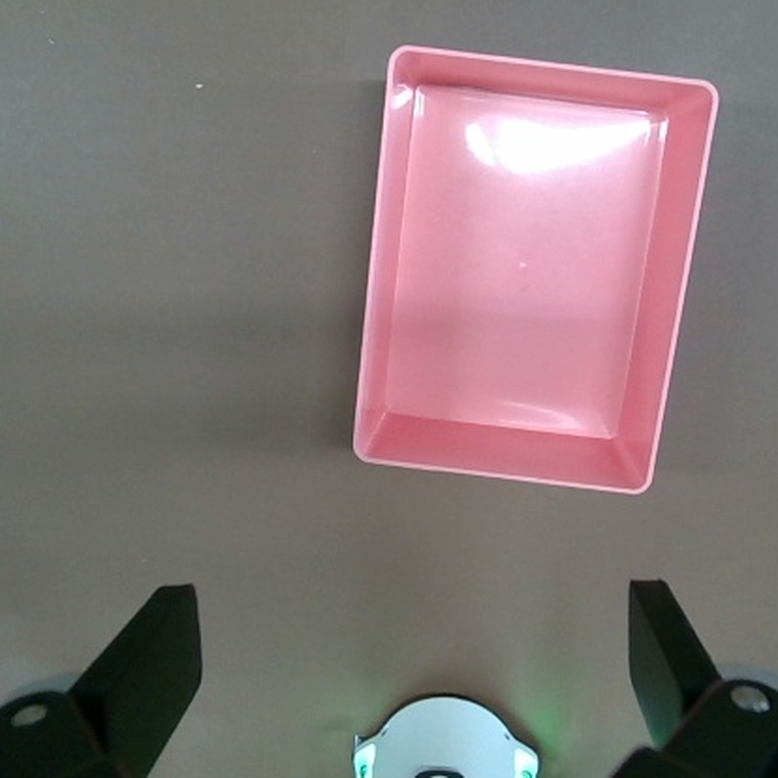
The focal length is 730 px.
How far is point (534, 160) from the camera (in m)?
0.632
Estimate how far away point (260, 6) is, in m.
0.614
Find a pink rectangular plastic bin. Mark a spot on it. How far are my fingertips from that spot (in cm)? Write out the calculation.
Where the fingertips would meet: pixel (414, 594), depth ≈ 16.4 cm
Pink rectangular plastic bin: pixel (540, 200), depth ≈ 63.8 cm
Ahead = object depth − fingertip depth = 63.8 − 16.4 = 47.4 cm
Right of the fingertips ≈ 7.9 cm
Down from the fingertips ≈ -17.3 cm
Straight-line distance = √(ahead² + right² + down²) = √(47.4² + 7.9² + (-17.3)²) = 51.1 cm
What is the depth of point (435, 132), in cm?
63.0
